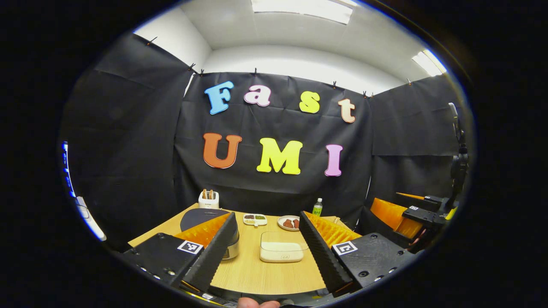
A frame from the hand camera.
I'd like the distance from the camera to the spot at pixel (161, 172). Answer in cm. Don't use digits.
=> Seventy-six centimetres
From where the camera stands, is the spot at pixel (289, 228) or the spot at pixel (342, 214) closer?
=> The spot at pixel (289, 228)
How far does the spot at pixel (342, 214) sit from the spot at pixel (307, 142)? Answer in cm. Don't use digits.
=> Seventy-four centimetres
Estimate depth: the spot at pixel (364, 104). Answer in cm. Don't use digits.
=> One hundred three centimetres
